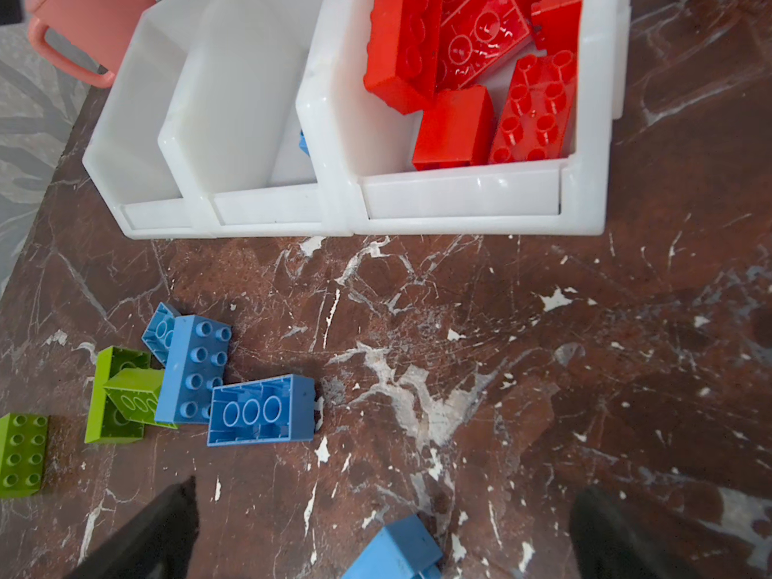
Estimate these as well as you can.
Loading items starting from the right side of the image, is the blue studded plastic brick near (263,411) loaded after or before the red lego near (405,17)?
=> After
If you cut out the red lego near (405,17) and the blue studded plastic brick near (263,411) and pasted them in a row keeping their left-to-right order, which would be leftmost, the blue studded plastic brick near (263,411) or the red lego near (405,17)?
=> The blue studded plastic brick
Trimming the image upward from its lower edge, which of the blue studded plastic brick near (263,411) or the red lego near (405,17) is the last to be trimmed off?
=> The red lego
